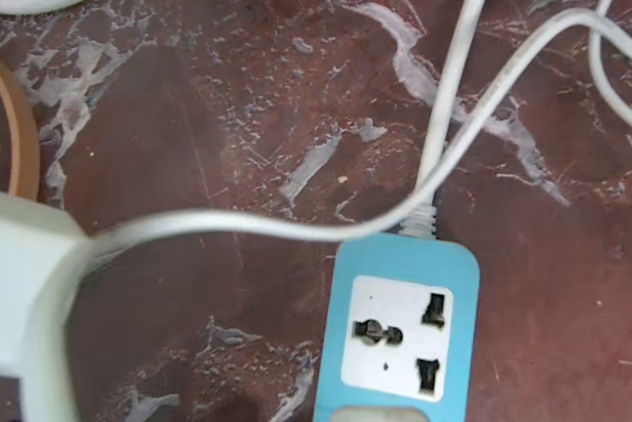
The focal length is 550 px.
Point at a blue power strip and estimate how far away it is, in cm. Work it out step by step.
Pixel: (390, 269)
Edge pixels: (323, 346), (471, 362)
Size in pixels = √((471 - 323)² + (362 - 346)²) = 149 px
True size ≈ 4.9 cm
Distance = focal length · true size / size in pixels = 550 · 4.9 / 149 = 18.1 cm
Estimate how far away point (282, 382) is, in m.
0.214
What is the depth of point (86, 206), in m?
0.240
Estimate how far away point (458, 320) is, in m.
0.177
